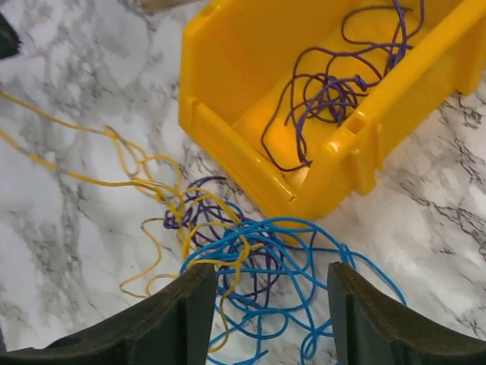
**Question:** Distance from the jaw tips to the smooth plastic yellow bin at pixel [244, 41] along the approach axis? Answer in a sentence.
**Answer:** Moving straight along its axis, the tool tip reaches the level of the smooth plastic yellow bin after 14.6 cm.

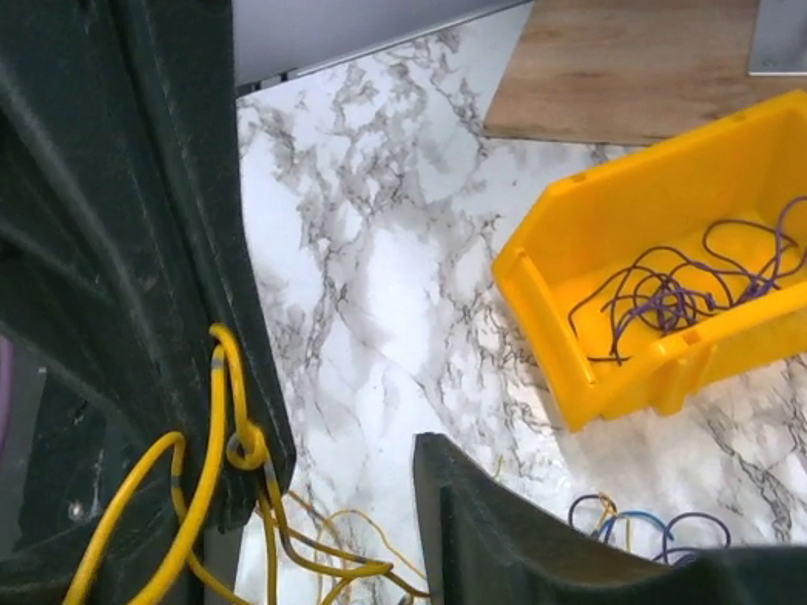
**Question:** Distance from the jaw tips to the smooth plastic yellow bin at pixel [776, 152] along the approach axis? Answer in a sentence.
**Answer:** Moving straight along its axis, the tool tip reaches the level of the smooth plastic yellow bin after 22.3 cm.

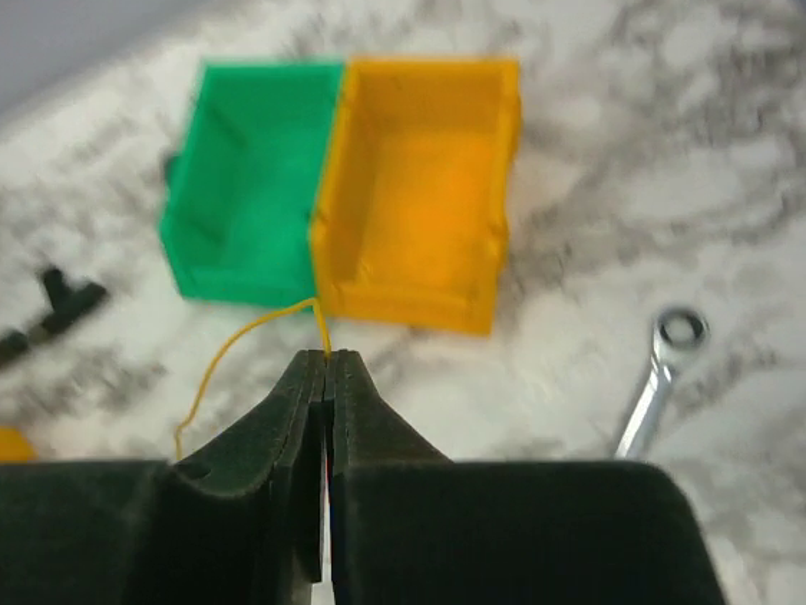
**Question:** Distance from the jaw tips to the yellow plastic bin at pixel [410, 224] along the approach axis? Answer in a sentence.
**Answer:** Moving straight along its axis, the tool tip reaches the level of the yellow plastic bin at pixel [410, 224] after 24.0 cm.

